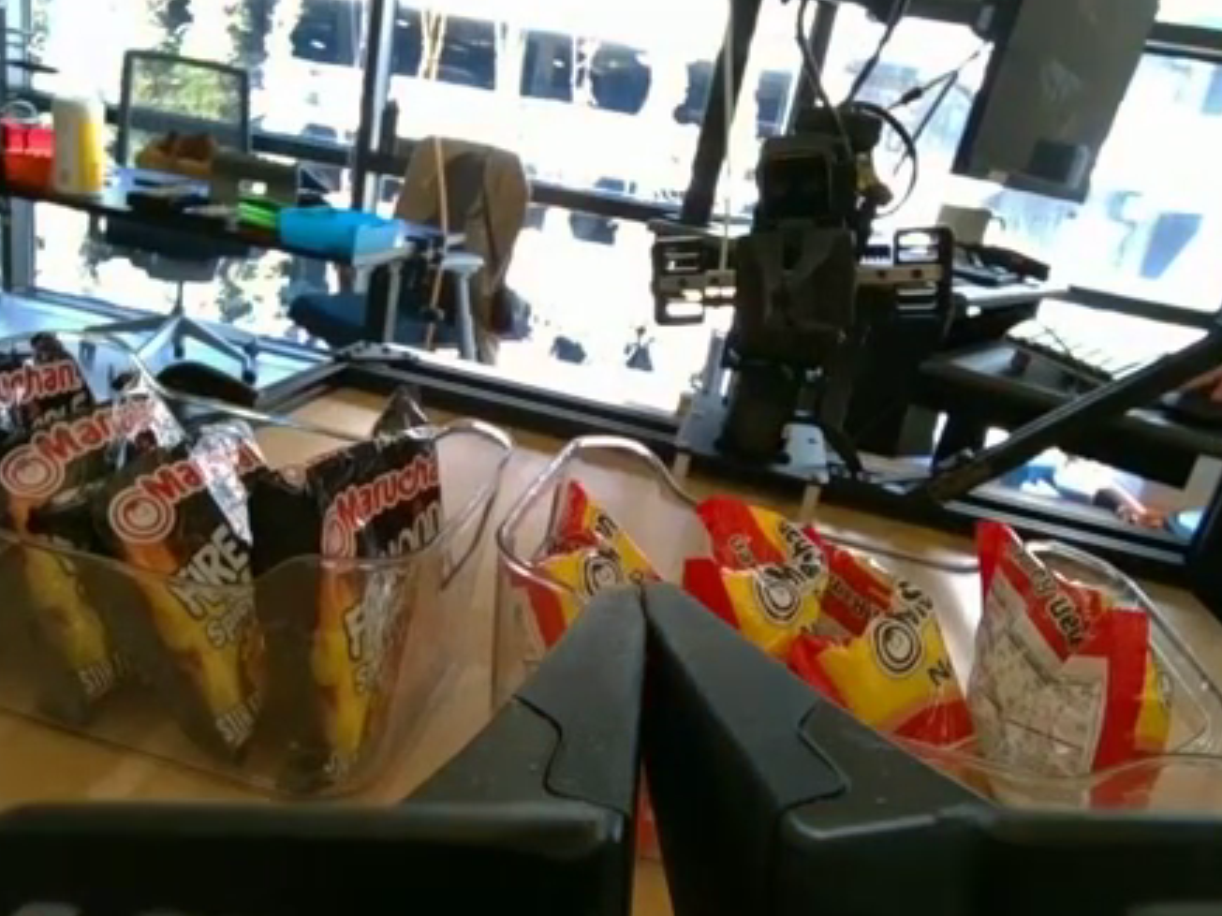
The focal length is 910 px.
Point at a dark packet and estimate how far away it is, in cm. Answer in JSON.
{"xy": [344, 507], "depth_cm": 33.0}
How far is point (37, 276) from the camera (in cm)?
374.6
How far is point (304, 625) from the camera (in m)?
0.312
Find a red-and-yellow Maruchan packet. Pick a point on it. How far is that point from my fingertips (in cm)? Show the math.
Where the fingertips would meet: pixel (631, 618), depth ≈ 11.0 cm
Red-and-yellow Maruchan packet: pixel (1066, 684), depth ≈ 31.2 cm
Forward = object depth − fingertip depth = 31.2 − 11.0 = 20.2 cm
Right of the fingertips ≈ 16.9 cm
Down from the fingertips ≈ 5.9 cm
Straight-line distance = √(forward² + right² + down²) = √(20.2² + 16.9² + 5.9²) = 27.0 cm
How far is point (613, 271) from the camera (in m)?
3.206
